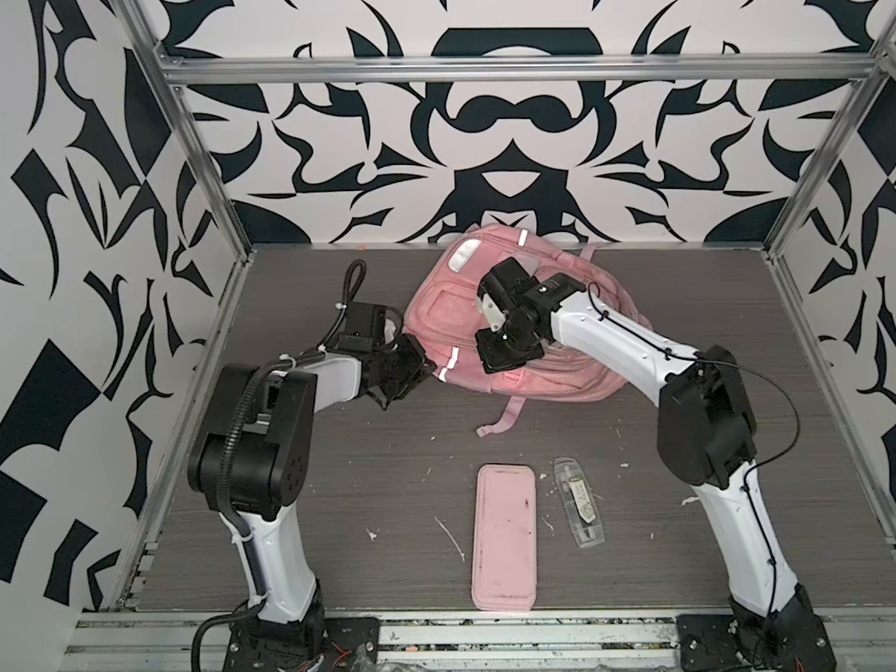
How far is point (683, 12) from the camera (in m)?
0.898
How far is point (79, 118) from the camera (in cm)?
79.1
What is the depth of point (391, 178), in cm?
113.9
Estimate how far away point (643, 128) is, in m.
1.079
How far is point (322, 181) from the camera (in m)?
1.147
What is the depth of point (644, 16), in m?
0.914
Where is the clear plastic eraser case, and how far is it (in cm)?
(573, 485), 88.4 cm
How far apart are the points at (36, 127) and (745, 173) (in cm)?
119.0
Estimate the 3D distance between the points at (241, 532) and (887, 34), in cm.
116.7
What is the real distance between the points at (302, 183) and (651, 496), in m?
0.887
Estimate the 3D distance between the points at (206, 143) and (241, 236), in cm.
22.8
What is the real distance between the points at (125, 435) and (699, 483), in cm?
86.0
